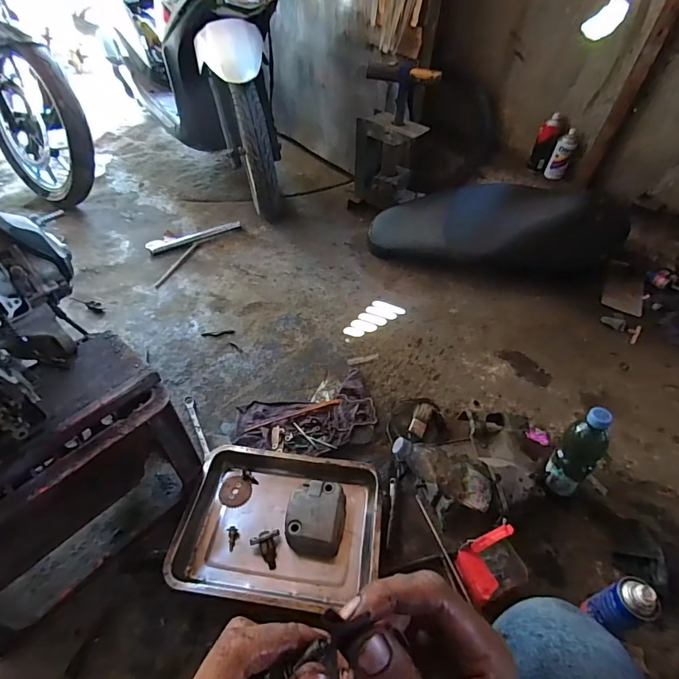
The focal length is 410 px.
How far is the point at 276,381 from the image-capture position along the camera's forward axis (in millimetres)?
1043

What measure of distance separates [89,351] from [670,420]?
1.200 meters

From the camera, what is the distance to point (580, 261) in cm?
119.8

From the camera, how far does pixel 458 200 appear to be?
1.300m

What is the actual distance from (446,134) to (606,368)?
104.7 cm

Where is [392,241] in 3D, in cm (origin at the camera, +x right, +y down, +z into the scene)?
(18.0, -33.6, 141.0)

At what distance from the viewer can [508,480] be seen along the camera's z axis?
748 millimetres

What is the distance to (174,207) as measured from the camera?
163.7cm

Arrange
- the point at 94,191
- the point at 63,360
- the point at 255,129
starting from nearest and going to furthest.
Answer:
the point at 63,360, the point at 255,129, the point at 94,191

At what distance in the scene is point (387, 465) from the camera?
0.861 metres

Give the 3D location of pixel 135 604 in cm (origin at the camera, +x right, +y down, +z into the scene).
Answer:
(-33.7, 43.8, 68.2)

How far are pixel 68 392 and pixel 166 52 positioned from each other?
1.291 meters

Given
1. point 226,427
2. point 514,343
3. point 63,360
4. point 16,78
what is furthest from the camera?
point 16,78

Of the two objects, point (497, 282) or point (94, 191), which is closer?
point (497, 282)

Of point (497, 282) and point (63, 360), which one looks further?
point (497, 282)

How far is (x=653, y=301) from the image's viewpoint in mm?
1197

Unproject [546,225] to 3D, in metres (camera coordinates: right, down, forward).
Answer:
(0.598, -0.331, 1.194)

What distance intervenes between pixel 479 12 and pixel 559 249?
82.5 centimetres

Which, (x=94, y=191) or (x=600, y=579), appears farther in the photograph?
(x=94, y=191)

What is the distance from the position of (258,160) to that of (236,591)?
1.144 metres

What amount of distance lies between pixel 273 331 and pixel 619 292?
3.421ft

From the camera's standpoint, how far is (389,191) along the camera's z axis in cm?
150.9

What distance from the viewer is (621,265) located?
4.157 feet
